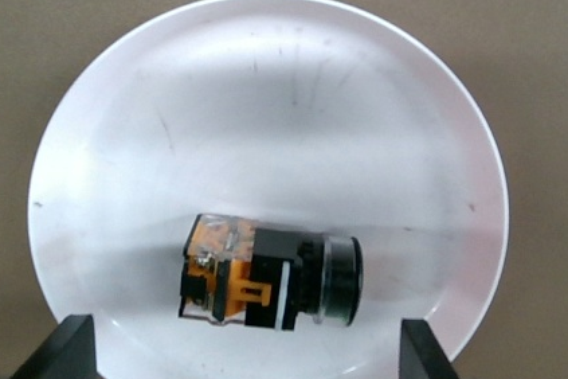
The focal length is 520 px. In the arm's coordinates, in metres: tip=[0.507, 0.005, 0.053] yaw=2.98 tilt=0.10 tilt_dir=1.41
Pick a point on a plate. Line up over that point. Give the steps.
Plate: at (290, 109)
Going straight down, the gripper lands at: (255, 294)
Offset right in the picture ~ 0.014 m
Offset up in the picture ~ 0.063 m
Picture right, in the arm's axes = (cos(yaw), sin(yaw)) = (cos(2.98), sin(2.98)) = (-0.987, 0.161)
Picture up, in the arm's axes = (-sin(yaw), cos(yaw)) = (-0.161, -0.987)
Move = offset right * picture right + offset up * picture up = 0.014 * (-0.987, 0.161) + 0.063 * (-0.161, -0.987) = (-0.024, -0.060) m
New position = tip + move = (0.507, 0.005) + (-0.024, -0.060) = (0.483, -0.055) m
Length of the move = sqrt((-0.024)**2 + (-0.060)**2) = 0.065 m
Lined up before moving (within 0.02 m)? 0.065 >= 0.02, so no
